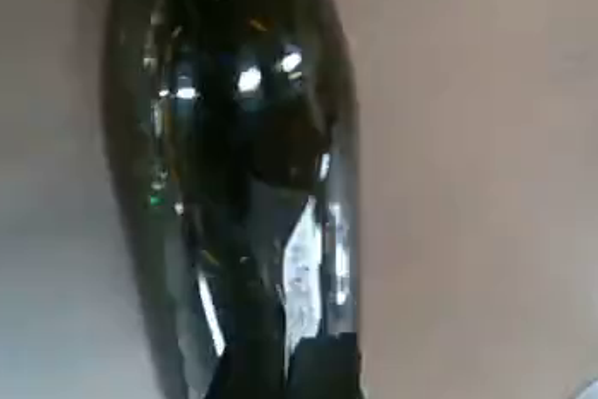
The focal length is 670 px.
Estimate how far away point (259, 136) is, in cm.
19.5
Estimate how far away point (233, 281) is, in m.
0.207
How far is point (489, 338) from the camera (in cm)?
41.0
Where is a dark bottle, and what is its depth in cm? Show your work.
Pixel: (228, 69)
Opposite edges: (104, 77), (351, 73)
Span in the image = sqrt((351 - 104)^2 + (77 - 73)^2) = 247 px
Actual span: about 7.5 cm
Distance from the camera = focal length * actual span / span in the image = 670 * 7.5 / 247 = 20.3 cm
